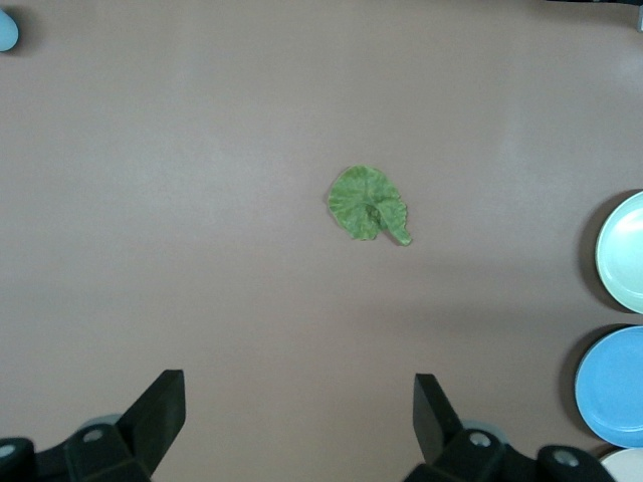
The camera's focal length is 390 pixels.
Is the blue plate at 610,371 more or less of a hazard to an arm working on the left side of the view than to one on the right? Less
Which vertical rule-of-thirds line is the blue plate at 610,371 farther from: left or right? Left
